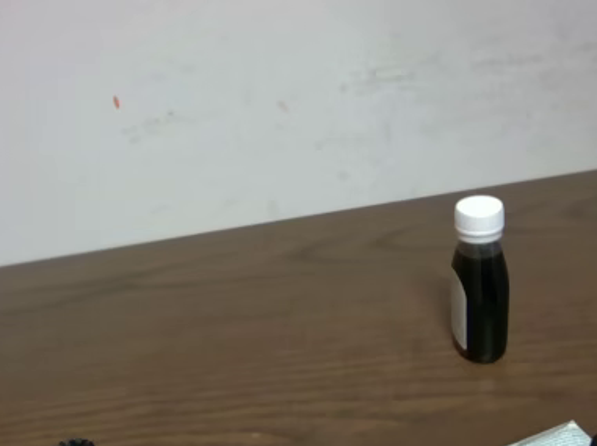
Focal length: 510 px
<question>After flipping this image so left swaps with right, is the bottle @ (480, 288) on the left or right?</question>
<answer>Left.</answer>
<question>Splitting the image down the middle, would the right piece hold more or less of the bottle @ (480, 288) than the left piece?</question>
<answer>More.</answer>
